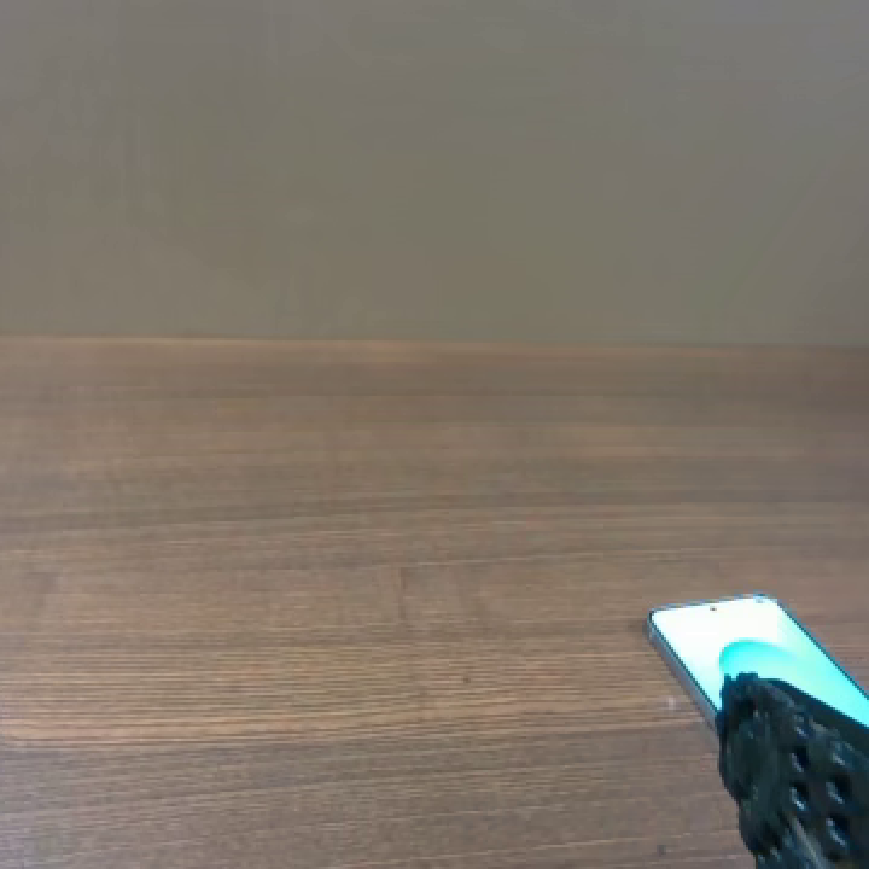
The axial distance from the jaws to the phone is 0.204 m.
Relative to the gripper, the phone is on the right.
